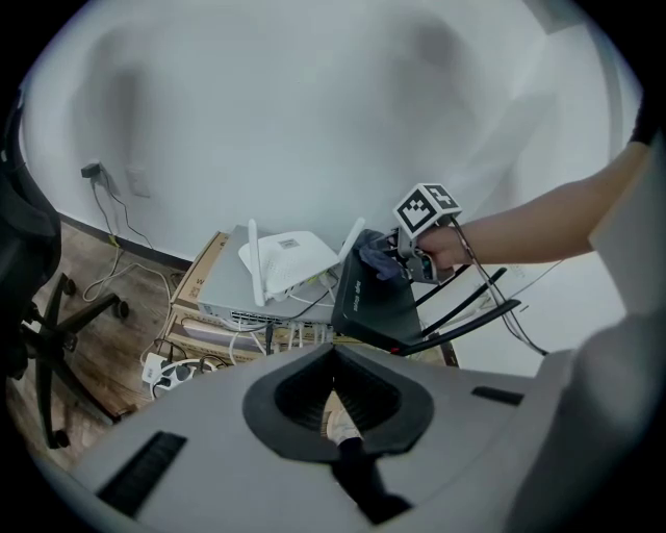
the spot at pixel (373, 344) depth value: 9.7 inches.
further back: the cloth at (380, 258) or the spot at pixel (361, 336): The cloth at (380, 258).
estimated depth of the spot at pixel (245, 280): 9.6 inches.
